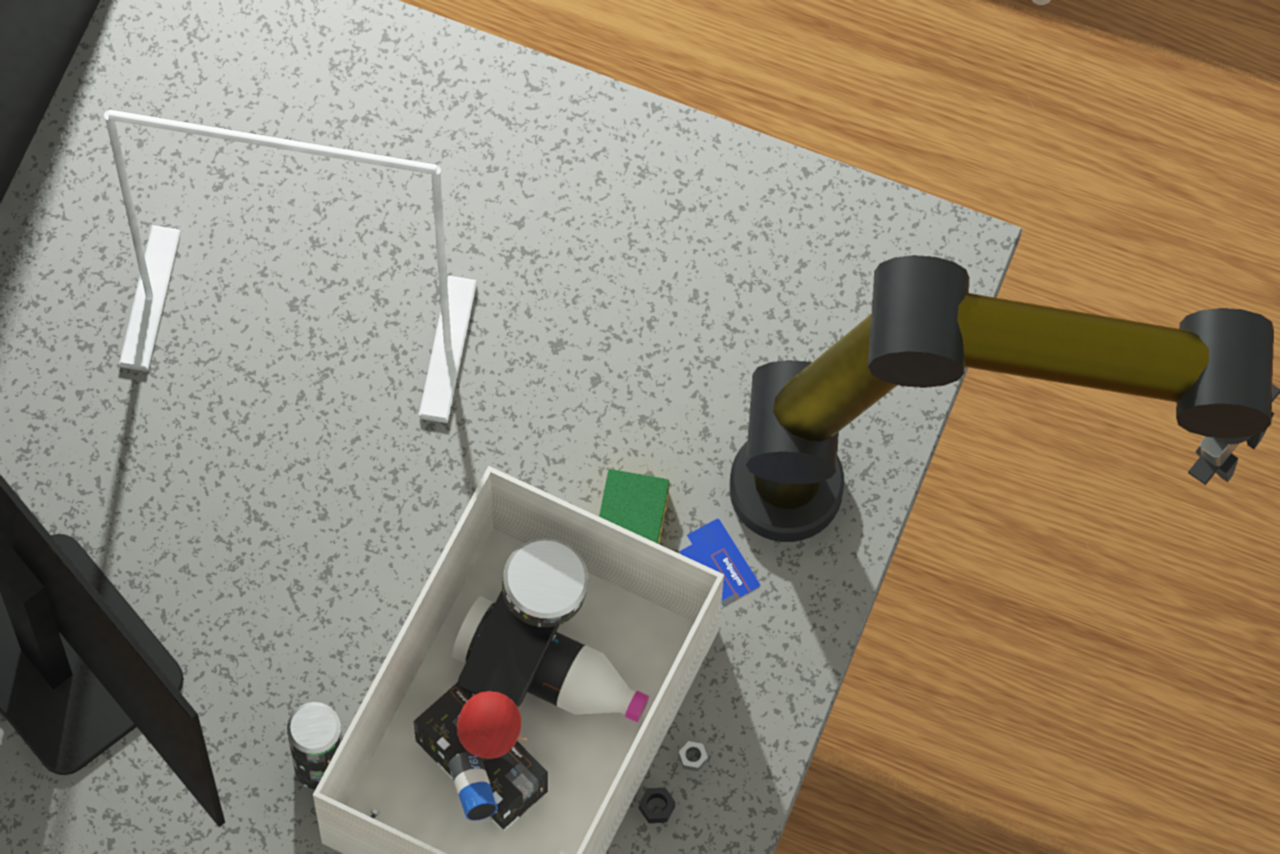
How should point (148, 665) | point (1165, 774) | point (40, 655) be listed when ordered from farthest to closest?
1. point (1165, 774)
2. point (40, 655)
3. point (148, 665)

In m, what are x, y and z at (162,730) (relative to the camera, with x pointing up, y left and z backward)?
(-0.289, 0.454, -4.366)

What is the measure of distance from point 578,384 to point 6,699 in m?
0.676

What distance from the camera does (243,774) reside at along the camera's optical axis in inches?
182.54

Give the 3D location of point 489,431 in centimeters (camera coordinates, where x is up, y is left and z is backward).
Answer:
(-0.5, 15.7, -477.4)

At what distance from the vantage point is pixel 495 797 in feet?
14.946

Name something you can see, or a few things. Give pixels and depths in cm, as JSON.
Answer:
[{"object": "can", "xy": [545, 582], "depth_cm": 457.5}]

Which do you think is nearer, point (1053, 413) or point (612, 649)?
point (612, 649)

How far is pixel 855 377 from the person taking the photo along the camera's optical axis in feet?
14.371

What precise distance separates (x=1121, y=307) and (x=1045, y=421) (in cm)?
17.9

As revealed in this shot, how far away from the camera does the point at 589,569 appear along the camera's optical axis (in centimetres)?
470.5

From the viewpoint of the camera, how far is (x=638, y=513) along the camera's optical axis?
185.37 inches

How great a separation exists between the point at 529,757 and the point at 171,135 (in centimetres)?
81.5

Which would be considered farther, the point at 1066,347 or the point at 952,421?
the point at 952,421

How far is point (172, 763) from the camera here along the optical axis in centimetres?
446.1

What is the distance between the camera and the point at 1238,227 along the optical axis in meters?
5.662

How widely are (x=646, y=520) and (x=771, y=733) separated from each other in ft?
0.834

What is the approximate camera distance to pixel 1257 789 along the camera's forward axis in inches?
212.64
